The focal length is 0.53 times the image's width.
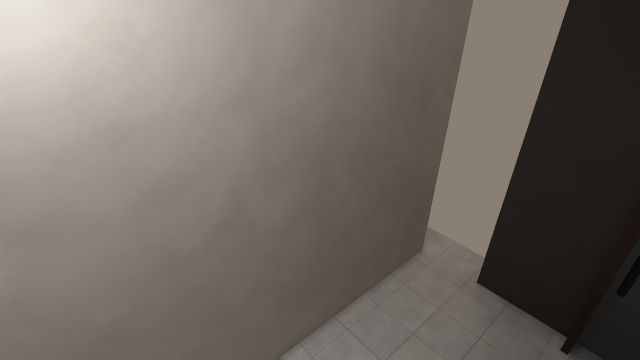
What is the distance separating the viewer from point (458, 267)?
3156mm

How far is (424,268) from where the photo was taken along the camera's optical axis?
314.3cm

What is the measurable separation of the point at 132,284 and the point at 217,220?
42.0 centimetres

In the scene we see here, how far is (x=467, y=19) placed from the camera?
231.3 centimetres

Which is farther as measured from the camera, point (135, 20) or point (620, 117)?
point (620, 117)

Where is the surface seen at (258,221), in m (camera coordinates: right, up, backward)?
(-0.311, -0.210, -1.762)

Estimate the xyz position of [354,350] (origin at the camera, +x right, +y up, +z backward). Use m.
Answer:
(0.243, -1.202, -2.452)

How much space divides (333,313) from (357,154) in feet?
4.32

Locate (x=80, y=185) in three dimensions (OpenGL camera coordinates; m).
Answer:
(-0.796, -0.018, -1.156)

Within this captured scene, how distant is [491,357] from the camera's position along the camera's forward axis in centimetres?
241.2

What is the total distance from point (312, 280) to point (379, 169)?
0.86 metres

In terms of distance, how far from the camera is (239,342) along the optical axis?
2.04 m

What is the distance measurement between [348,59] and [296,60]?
329mm

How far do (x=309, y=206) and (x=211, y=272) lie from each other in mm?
627

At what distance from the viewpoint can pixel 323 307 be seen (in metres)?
2.53

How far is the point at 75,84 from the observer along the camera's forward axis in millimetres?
1041

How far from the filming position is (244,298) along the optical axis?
1919 mm

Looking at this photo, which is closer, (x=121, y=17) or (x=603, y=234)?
(x=121, y=17)

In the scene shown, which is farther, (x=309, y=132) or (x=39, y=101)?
(x=309, y=132)

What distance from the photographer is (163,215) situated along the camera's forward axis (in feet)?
4.59

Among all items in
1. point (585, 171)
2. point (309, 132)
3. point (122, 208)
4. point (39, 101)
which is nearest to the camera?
point (39, 101)

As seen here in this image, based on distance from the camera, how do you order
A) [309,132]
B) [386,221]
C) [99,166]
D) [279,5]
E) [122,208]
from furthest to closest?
[386,221]
[309,132]
[279,5]
[122,208]
[99,166]

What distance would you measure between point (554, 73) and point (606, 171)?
0.65 metres
